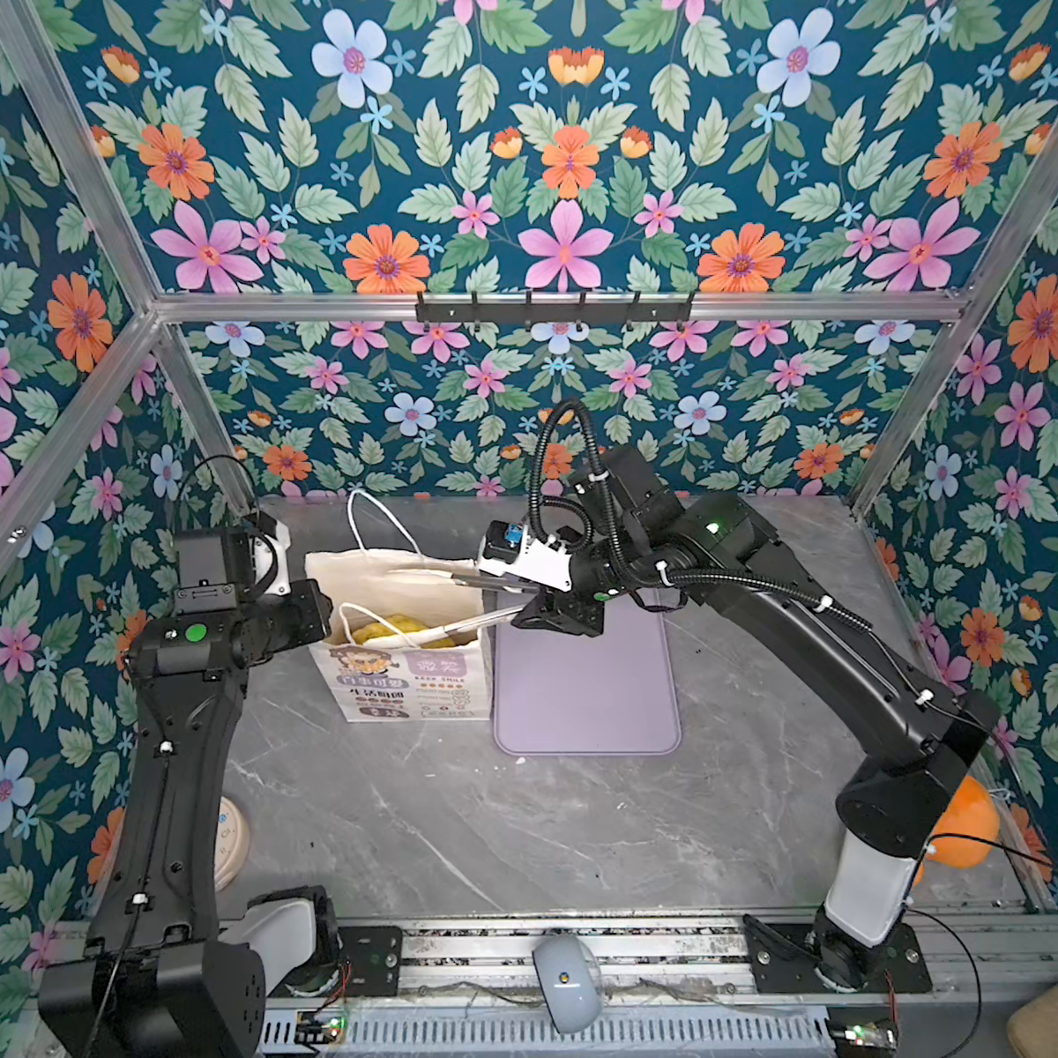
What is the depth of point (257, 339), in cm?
100.9
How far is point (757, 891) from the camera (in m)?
0.809
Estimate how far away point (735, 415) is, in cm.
112.6
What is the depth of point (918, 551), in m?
1.109
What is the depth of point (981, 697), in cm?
46.6
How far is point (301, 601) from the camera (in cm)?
67.1
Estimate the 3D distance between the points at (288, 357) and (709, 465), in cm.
76.2
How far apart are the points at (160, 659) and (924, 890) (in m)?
0.906
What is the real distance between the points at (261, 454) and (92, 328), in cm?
36.5
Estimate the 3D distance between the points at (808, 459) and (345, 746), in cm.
94.8
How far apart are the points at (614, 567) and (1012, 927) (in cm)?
70.7
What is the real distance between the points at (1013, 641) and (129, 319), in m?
1.333
